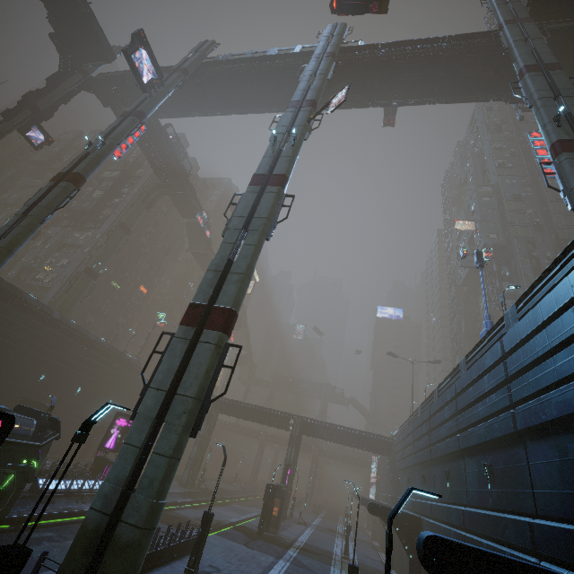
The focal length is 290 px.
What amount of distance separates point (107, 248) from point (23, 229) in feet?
90.8

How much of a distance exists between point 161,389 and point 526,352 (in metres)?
12.8

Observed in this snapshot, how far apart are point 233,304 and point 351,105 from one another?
31397 mm

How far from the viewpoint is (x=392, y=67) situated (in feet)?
95.2

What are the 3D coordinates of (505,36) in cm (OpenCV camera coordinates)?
(1728, -1983, 2270)

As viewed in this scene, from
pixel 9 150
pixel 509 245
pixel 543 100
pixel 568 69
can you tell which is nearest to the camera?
pixel 543 100

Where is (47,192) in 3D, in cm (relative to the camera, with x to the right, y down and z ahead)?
(-1639, -646, 1961)

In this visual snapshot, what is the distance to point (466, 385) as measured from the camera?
14789 millimetres

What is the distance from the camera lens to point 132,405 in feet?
151

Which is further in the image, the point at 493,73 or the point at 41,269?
the point at 41,269

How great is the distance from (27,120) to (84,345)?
26.2 meters

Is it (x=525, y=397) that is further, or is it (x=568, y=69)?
(x=568, y=69)

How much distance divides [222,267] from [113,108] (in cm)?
4168

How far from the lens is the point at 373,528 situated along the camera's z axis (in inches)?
1687

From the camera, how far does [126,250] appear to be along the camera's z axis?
5419cm

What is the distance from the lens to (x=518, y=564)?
6055 mm

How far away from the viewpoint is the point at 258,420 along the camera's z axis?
41969 mm

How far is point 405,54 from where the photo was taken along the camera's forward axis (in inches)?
1098

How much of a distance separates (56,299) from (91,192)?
2588 cm

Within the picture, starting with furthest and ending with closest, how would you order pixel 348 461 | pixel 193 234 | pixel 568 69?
pixel 348 461 > pixel 193 234 > pixel 568 69

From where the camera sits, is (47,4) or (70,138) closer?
(47,4)

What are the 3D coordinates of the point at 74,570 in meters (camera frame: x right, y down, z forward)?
(-5.73, 7.67, 7.76)

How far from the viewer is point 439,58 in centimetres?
2756
